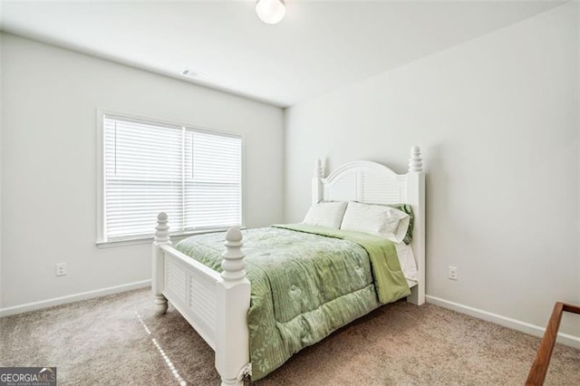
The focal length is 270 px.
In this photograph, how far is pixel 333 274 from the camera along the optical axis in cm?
194

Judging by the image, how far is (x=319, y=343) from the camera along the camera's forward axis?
2014 mm

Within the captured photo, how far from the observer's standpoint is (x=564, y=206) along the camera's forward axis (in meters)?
2.04

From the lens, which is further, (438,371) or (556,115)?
(556,115)

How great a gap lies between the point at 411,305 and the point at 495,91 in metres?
2.11

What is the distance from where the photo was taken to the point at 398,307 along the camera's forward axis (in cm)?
268

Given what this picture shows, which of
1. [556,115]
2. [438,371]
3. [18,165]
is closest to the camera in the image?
[438,371]

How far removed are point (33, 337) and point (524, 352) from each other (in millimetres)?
3610

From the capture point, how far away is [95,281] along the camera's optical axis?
2.89 meters

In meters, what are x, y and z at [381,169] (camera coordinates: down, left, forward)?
(-0.26, -1.03, 3.06)

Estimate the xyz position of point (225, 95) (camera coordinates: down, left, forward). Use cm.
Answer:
(-137, 91, 386)

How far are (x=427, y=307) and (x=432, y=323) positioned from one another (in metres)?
0.36

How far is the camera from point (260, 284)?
61.0 inches

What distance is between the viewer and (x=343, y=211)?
315 centimetres

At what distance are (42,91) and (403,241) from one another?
3765 millimetres

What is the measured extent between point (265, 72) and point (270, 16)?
4.00 ft

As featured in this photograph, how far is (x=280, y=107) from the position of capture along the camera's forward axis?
4535mm

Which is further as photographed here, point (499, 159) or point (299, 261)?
point (499, 159)

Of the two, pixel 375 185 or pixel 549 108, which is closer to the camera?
pixel 549 108

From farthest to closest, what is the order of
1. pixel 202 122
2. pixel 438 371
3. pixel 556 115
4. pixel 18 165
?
1. pixel 202 122
2. pixel 18 165
3. pixel 556 115
4. pixel 438 371

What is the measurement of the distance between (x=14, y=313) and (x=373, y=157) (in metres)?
3.89

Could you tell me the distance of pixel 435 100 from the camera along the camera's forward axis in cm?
275

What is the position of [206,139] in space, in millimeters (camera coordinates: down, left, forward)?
(-737, 1145, 3738)
